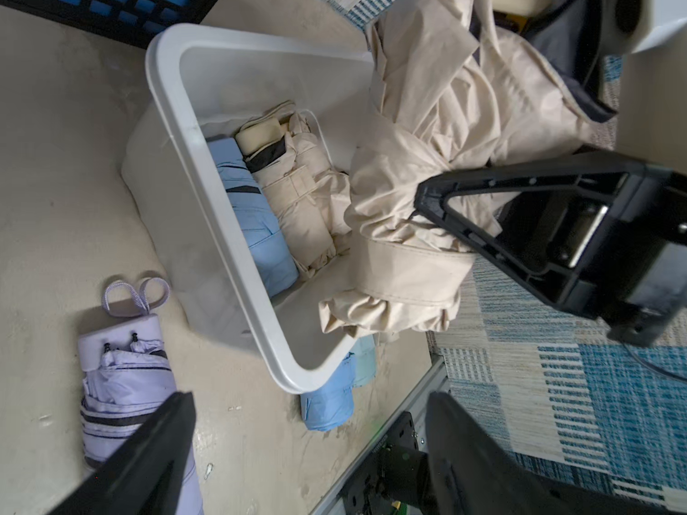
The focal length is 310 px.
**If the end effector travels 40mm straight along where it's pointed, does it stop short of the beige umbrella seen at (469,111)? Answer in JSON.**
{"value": true}

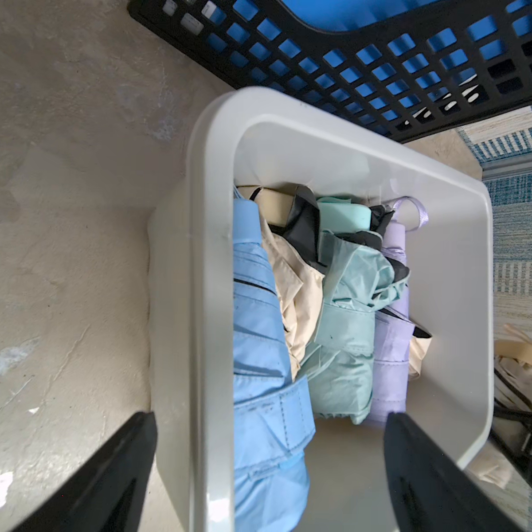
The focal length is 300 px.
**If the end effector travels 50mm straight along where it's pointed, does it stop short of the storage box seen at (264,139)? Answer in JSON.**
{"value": true}

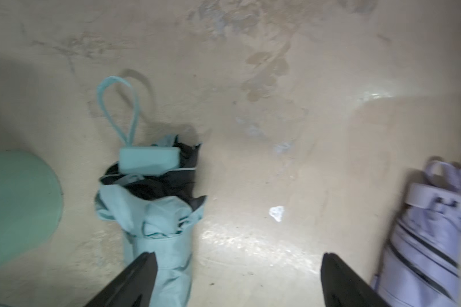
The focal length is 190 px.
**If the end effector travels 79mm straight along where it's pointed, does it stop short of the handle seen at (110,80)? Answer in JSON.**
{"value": true}

